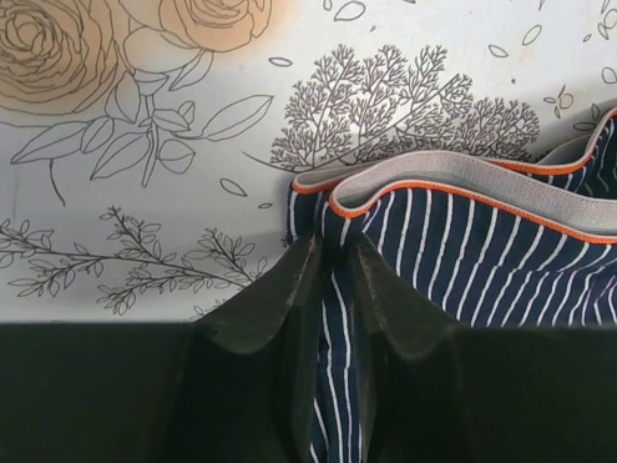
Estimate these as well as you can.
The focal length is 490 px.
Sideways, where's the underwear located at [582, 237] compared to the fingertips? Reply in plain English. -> Taken left-right from the claw, the underwear located at [582, 237] is located 79 mm to the right.
